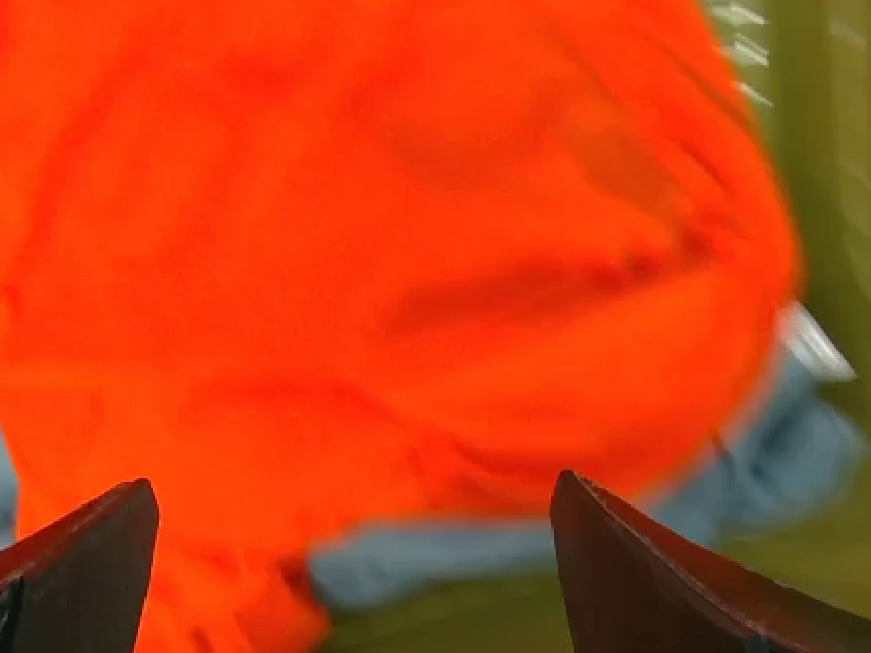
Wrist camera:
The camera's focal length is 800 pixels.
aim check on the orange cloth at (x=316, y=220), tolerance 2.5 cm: Yes
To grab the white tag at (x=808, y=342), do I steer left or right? right
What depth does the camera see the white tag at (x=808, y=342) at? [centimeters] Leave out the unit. 25.9
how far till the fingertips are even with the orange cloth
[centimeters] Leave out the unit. 7.2
